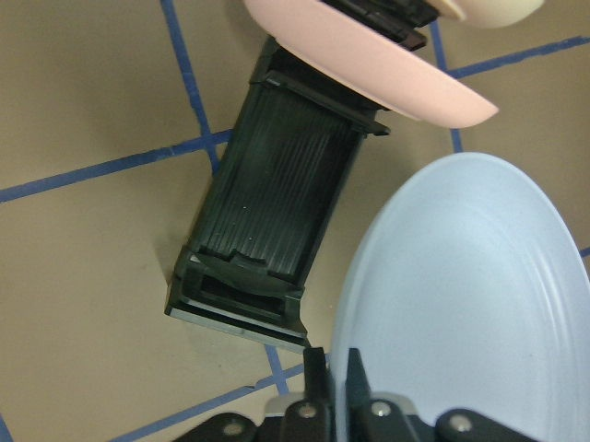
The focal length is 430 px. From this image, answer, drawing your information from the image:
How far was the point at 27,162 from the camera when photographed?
337mm

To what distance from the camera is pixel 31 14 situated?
32.6cm

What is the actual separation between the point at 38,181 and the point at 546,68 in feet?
1.655

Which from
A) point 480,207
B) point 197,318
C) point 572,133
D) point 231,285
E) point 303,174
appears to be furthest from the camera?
point 572,133

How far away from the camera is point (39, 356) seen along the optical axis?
1.171 ft

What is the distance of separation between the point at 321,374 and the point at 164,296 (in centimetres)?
27.2

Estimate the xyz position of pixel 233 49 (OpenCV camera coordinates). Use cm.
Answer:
(-5.5, -14.9, 36.8)

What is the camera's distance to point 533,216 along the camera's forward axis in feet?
0.675

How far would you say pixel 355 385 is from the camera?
0.424 feet

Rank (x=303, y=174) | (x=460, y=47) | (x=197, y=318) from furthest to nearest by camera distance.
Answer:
(x=460, y=47) > (x=303, y=174) > (x=197, y=318)

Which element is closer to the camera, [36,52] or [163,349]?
[36,52]

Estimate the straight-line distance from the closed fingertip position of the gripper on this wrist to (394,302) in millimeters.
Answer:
44

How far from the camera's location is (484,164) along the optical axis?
0.604ft

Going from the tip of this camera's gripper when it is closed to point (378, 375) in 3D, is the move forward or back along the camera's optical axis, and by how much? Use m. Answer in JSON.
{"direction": "forward", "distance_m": 0.019}

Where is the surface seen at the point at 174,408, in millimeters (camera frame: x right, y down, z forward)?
(-113, 171, 392)

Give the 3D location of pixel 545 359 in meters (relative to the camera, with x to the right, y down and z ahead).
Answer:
(0.129, 0.071, 0.221)

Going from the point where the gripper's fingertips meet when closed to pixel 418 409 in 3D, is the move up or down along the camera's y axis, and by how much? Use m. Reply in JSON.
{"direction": "down", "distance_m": 0.026}

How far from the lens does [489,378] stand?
0.208 m

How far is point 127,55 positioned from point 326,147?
181 millimetres

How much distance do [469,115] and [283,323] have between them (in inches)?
8.02

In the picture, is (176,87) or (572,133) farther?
(572,133)

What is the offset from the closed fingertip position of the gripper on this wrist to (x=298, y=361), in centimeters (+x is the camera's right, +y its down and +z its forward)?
(-1.2, 8.0, 26.2)

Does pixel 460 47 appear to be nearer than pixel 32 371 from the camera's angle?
No

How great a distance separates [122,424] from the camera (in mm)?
381

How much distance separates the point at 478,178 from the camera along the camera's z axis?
18.9 cm

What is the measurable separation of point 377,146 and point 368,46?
0.210 meters

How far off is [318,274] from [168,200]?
15.6 cm
